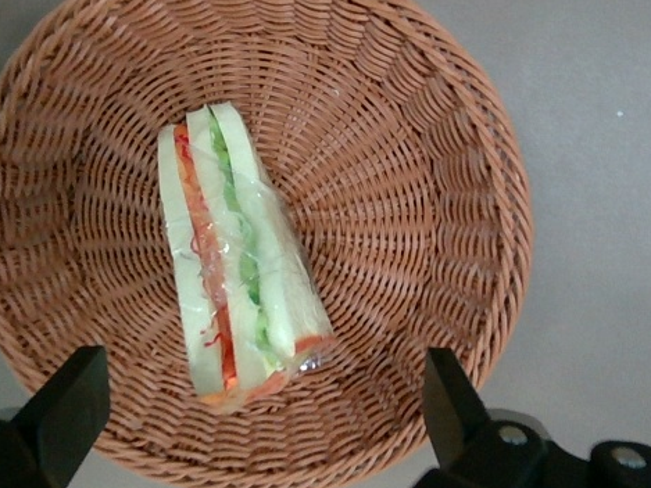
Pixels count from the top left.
Are the parallel jaws to the left of the sandwich? Write 1 for yes and 0 for no. -> 0
Which direction should the gripper move sideways to give the round reddish-brown wicker basket @ x=418, y=121 a wide berth? -> left
Which way, up or down in the image, would the round reddish-brown wicker basket @ x=418, y=121 have to slide to end up at the sandwich? -> down
